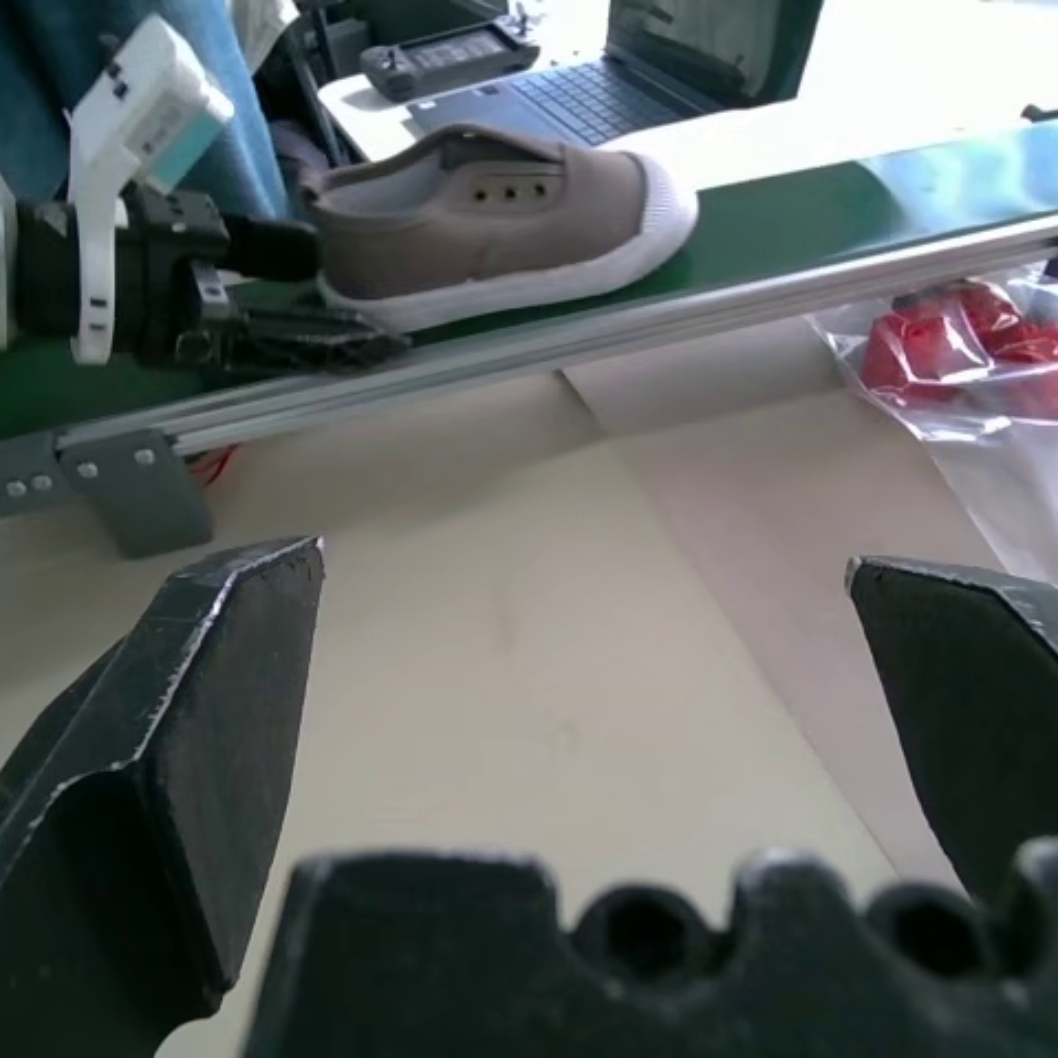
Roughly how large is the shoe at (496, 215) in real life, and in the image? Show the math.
Physical span ≈ 14.2 cm
Edge pixels: (321, 250), (675, 181)
Span in the image = √((675 − 321)² + (250 − 181)²) = 361 px
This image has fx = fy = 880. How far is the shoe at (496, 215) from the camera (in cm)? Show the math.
Depth = focal length × physical span / span in the image = 880 × 14.2 / 361 = 34.6 cm
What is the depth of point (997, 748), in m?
0.07
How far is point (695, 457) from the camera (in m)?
0.40
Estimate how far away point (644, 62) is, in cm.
86.6
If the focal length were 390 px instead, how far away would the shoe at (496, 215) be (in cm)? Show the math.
Depth = focal length × physical span / span in the image = 390 × 14.2 / 361 = 15.3 cm
